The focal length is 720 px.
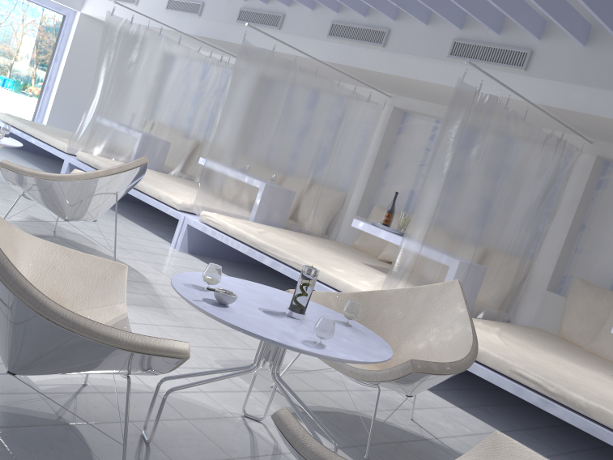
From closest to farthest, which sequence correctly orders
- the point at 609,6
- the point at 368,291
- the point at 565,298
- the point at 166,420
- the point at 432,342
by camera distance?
the point at 166,420 < the point at 432,342 < the point at 368,291 < the point at 609,6 < the point at 565,298

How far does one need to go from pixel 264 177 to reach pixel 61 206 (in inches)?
94.0

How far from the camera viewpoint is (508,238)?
5.35 m

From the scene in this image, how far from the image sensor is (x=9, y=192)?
6.10 metres

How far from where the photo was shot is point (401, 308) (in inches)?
142

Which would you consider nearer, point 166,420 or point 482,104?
point 166,420

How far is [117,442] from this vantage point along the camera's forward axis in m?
2.36

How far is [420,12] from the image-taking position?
230 inches

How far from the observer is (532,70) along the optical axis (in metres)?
5.25

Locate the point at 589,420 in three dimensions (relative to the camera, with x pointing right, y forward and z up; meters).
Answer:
(1.43, 3.62, -0.96)

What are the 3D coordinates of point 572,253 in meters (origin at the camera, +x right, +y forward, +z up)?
(2.24, 6.06, -0.19)

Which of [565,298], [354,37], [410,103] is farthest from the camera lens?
[410,103]

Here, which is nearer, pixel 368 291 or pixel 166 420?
pixel 166 420

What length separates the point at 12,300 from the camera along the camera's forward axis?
6.17ft

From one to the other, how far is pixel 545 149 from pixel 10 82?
29.7 ft

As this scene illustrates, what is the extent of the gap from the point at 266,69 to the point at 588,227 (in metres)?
3.04

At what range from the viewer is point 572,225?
5.92 metres

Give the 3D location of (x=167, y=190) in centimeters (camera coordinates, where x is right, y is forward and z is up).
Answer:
(-127, 655, 36)

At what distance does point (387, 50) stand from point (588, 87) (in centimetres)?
186

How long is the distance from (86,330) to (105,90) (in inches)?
242

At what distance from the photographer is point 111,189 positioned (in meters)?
4.61

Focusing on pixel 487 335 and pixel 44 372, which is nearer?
pixel 44 372

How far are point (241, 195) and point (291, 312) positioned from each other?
398 centimetres
